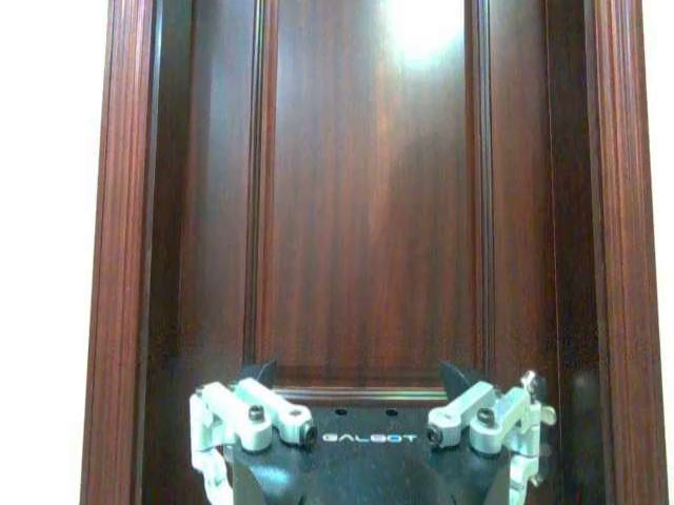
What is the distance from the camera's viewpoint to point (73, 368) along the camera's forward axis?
50.2 cm

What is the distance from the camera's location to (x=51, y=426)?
0.492m

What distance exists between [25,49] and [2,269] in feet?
0.903

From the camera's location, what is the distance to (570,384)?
0.555 m

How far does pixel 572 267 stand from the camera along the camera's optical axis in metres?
0.560

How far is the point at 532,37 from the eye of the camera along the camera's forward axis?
643 millimetres

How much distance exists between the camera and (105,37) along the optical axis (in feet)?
1.716

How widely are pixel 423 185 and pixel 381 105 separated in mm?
136

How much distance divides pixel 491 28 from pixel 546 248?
1.065 feet

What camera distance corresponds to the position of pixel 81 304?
1.685 feet

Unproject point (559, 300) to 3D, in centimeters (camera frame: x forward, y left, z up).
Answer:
(58.5, -37.2, -5.6)

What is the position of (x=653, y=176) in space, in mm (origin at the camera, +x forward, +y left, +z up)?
(535, -486, 95)

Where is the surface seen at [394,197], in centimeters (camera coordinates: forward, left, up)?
(61.9, -9.4, 8.1)

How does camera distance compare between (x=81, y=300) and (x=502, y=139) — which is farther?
(x=502, y=139)

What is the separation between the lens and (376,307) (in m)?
0.601

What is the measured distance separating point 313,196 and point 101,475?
44.3cm

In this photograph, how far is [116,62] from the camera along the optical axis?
1.733 ft

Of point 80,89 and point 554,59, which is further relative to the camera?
point 554,59

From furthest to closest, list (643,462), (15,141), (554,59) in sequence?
(554,59) → (15,141) → (643,462)

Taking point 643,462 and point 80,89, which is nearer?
point 643,462

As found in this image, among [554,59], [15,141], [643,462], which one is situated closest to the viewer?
[643,462]

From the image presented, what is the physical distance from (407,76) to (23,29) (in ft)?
2.142

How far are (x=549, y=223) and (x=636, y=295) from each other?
0.508 ft
